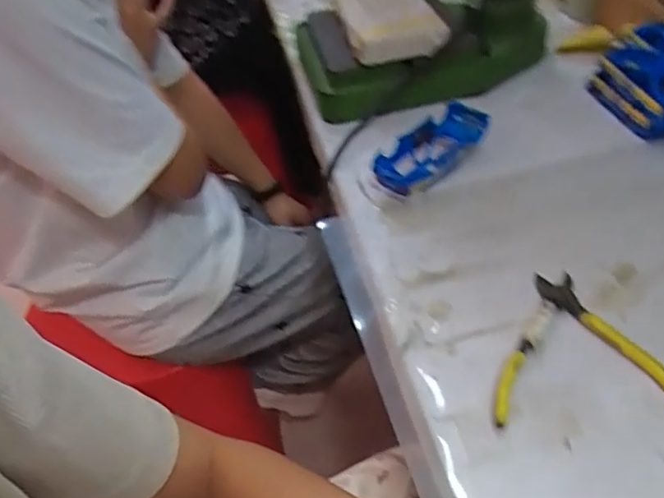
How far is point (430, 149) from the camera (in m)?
0.527
